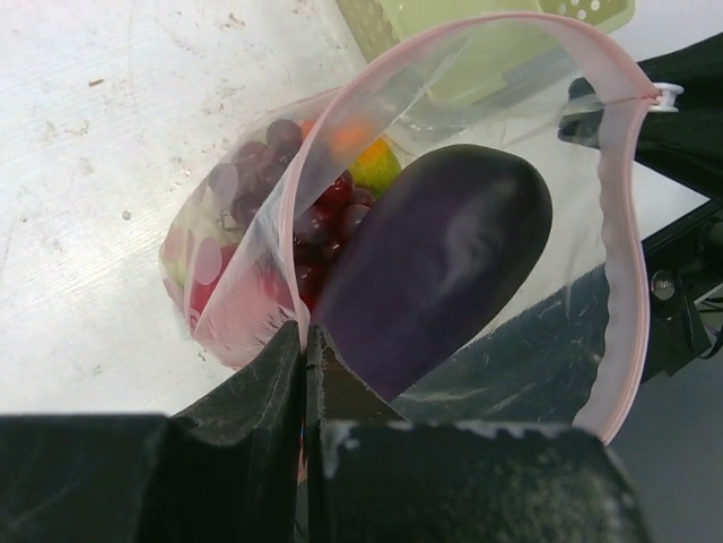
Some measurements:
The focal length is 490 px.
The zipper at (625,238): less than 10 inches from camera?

Yep.

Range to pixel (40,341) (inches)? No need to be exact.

14 inches.

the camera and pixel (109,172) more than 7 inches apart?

Yep.

